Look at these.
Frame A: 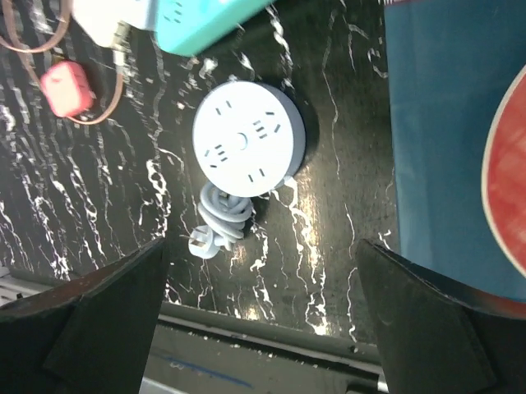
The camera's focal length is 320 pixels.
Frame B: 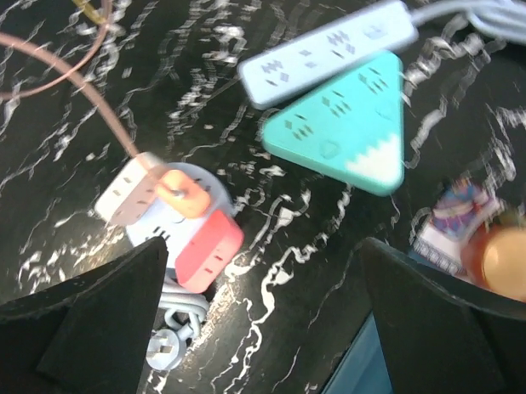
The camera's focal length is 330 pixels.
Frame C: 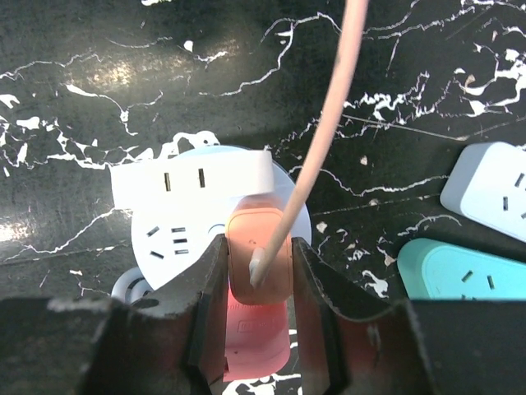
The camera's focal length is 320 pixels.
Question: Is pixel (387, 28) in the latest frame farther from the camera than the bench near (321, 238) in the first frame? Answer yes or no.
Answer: No

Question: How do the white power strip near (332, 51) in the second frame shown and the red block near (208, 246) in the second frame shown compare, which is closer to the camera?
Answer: red block

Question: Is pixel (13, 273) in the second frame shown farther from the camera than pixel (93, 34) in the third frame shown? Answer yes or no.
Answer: Yes

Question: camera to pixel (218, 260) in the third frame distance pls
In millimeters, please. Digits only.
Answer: 109

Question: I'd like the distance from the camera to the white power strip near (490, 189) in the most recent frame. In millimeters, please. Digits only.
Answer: 168

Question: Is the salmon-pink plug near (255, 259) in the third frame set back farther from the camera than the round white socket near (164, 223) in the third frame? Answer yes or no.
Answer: No

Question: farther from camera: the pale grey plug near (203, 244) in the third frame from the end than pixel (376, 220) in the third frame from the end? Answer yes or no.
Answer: Yes

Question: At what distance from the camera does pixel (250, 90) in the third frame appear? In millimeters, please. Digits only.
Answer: 190

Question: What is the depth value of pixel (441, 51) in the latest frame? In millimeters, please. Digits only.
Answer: 183

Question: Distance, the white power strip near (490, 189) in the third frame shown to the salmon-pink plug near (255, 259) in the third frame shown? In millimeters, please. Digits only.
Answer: 132

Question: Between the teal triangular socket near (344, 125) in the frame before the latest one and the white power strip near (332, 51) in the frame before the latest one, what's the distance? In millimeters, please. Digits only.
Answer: 76

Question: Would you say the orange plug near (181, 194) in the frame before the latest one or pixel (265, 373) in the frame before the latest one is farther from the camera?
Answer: pixel (265, 373) in the frame before the latest one

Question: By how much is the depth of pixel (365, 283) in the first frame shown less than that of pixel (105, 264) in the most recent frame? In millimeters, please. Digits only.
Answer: 79

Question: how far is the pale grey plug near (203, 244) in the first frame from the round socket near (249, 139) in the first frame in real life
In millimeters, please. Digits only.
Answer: 128

